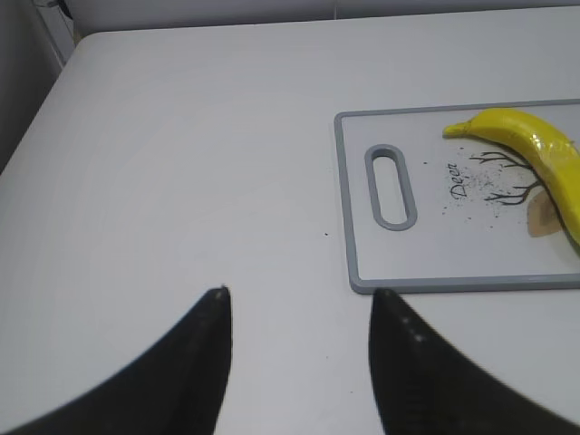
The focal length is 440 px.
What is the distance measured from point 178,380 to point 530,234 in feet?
1.272

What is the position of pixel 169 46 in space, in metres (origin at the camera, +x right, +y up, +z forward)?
(-0.174, 0.223, 0.632)

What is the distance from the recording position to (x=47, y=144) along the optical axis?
0.517 m

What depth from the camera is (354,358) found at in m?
0.338

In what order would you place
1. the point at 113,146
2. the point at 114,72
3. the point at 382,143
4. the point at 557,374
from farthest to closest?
the point at 114,72
the point at 113,146
the point at 382,143
the point at 557,374

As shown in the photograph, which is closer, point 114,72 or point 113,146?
point 113,146

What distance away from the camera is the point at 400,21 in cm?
63.2

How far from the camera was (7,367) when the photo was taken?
35.2cm

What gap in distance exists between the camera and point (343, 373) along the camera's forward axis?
13.07 inches

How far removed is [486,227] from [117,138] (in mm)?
404

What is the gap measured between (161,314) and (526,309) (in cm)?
29.4

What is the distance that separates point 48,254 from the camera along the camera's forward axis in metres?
0.419

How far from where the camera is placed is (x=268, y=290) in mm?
379

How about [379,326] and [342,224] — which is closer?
[379,326]

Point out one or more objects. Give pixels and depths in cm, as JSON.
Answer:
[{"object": "board", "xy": [435, 263], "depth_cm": 37.9}]

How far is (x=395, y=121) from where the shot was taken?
49.4 cm

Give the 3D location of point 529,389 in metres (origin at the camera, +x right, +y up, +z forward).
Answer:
(0.167, -0.131, 0.317)

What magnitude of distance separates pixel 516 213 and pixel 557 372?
0.140m
